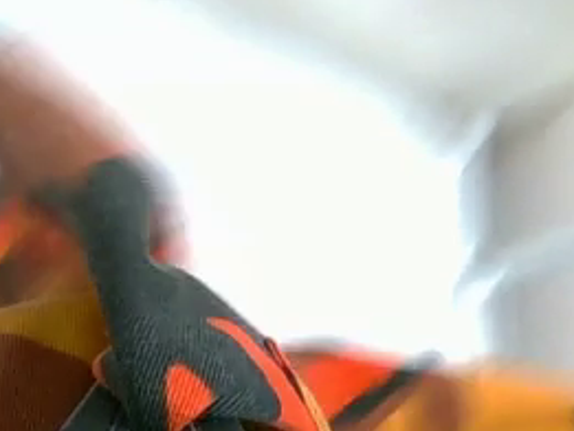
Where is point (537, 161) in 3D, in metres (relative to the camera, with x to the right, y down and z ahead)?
(0.286, -0.060, 1.033)

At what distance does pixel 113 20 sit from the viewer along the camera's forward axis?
802 millimetres

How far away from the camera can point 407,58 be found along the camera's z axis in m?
0.893

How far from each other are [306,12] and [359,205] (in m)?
0.235

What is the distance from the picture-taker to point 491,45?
0.885 m

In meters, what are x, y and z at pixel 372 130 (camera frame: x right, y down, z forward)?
(0.096, -0.096, 1.019)

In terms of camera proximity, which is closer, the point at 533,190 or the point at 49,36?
the point at 49,36

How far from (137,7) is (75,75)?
0.096m

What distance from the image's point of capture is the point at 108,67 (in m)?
0.777

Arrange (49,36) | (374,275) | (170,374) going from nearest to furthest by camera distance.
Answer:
(170,374)
(49,36)
(374,275)

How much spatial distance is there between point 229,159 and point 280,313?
0.157 meters

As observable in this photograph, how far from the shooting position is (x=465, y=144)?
3.465ft

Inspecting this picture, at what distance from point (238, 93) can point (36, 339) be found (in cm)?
76.1

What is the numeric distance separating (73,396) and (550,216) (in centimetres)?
92.3

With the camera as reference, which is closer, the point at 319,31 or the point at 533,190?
the point at 319,31

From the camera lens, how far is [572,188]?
38.98 inches

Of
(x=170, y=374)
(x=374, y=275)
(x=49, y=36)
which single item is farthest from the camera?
(x=374, y=275)

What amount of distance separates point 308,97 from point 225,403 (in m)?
0.840

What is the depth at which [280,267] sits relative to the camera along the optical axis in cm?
83.7

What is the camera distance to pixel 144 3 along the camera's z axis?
0.791 metres

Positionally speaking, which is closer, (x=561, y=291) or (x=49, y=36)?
(x=49, y=36)

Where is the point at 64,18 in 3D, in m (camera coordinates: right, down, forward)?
(-0.197, -0.174, 0.763)

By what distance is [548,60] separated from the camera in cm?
91.5
